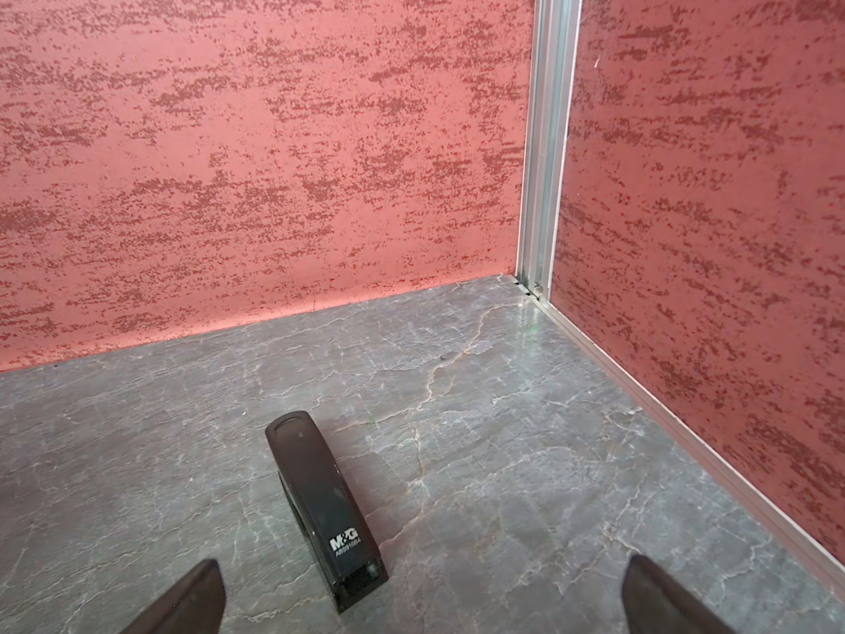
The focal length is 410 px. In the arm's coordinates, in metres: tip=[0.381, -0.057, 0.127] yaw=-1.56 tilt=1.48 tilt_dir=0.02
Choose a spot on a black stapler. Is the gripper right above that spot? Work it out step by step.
Black stapler: pixel (324, 507)
Where the gripper would land: below the picture
Error right in the picture ~ -0.056 m
Error up in the picture ~ 0.084 m
Picture right, in the arm's axes = (cos(yaw), sin(yaw)) = (cos(-1.56), sin(-1.56)) = (0.011, -1.000)
Picture up, in the arm's axes = (-sin(yaw), cos(yaw)) = (1.000, 0.011)
Move = error right * picture right + error up * picture up = -0.056 * (0.011, -1.000) + 0.084 * (1.000, 0.011) = (0.083, 0.057) m
New position = tip + move = (0.381, -0.057) + (0.083, 0.057) = (0.464, 0.000) m
Length of the move = sqrt(0.083**2 + 0.057**2) = 0.101 m
Lined up (within 0.02 m)? 0.101 >= 0.02, so no
